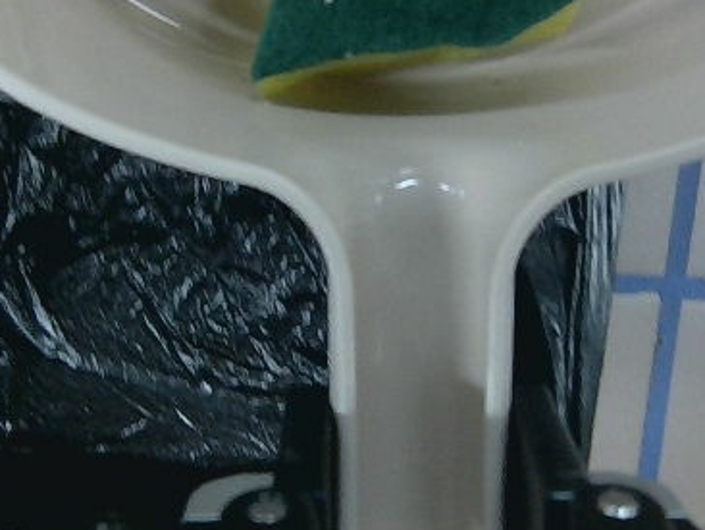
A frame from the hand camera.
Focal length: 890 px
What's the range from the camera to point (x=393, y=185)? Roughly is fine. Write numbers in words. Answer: Fifteen centimetres.
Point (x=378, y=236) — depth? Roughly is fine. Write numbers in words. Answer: Fifteen centimetres.
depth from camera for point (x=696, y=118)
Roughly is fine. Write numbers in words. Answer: Fifteen centimetres.
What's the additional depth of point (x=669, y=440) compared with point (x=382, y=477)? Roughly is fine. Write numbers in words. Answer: Twenty-nine centimetres.
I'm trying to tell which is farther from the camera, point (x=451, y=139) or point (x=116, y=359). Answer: Point (x=116, y=359).
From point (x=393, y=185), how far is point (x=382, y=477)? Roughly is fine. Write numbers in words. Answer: Five centimetres.
